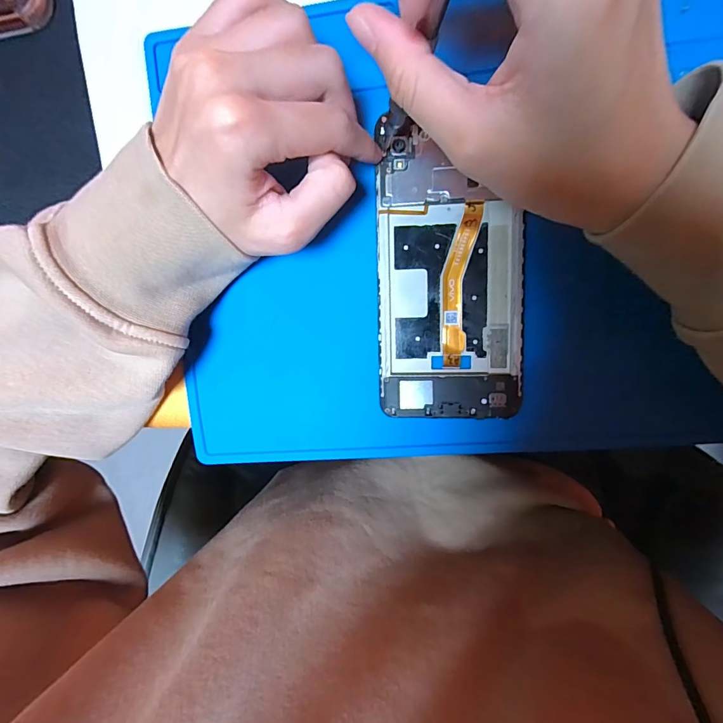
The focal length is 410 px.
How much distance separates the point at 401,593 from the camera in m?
0.29

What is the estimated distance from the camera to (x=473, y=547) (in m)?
0.35

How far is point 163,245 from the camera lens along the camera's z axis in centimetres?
17.0

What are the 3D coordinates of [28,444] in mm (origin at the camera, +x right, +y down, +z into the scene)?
(-164, 41, 200)

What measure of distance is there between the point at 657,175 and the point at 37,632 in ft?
1.16

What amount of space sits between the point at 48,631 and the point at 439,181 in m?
0.32

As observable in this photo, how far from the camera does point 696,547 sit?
42.2cm

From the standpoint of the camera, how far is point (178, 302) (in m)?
0.19

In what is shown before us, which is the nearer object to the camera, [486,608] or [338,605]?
[338,605]

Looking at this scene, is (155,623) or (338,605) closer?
(155,623)

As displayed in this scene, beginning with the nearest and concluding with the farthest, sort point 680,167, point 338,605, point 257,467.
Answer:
point 680,167, point 338,605, point 257,467

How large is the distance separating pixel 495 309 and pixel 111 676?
256 mm

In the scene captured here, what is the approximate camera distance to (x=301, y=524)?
0.28m

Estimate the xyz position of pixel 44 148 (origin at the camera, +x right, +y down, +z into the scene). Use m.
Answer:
(-0.179, -0.120, 0.229)

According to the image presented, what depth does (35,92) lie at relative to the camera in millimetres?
225

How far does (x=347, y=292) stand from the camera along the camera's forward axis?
217 mm

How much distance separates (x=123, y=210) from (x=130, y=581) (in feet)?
0.79

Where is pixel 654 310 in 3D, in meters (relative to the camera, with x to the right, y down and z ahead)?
(0.138, -0.024, 0.191)

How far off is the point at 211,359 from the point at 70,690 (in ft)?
0.53

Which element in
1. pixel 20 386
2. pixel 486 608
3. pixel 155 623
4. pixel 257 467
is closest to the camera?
pixel 20 386

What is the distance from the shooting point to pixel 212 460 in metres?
0.23

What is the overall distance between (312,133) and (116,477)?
0.50 meters

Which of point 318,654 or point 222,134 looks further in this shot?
point 318,654
